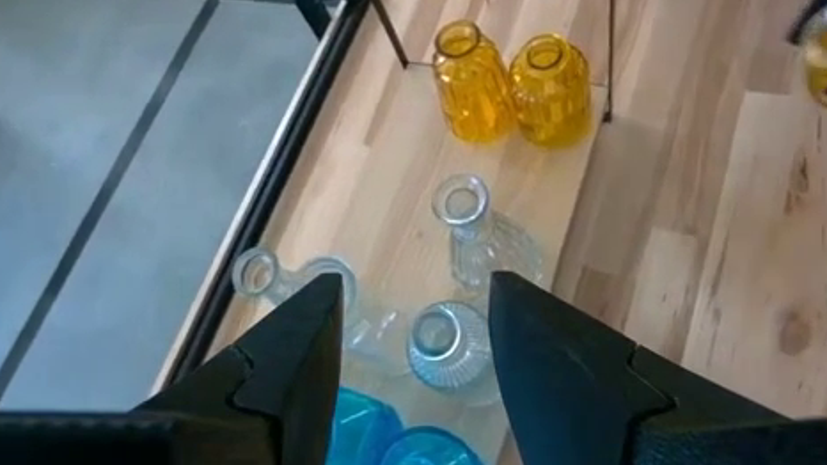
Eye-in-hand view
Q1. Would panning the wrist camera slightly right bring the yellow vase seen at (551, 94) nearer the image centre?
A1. yes

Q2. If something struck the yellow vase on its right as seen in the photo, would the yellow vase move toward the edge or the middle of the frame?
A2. the middle

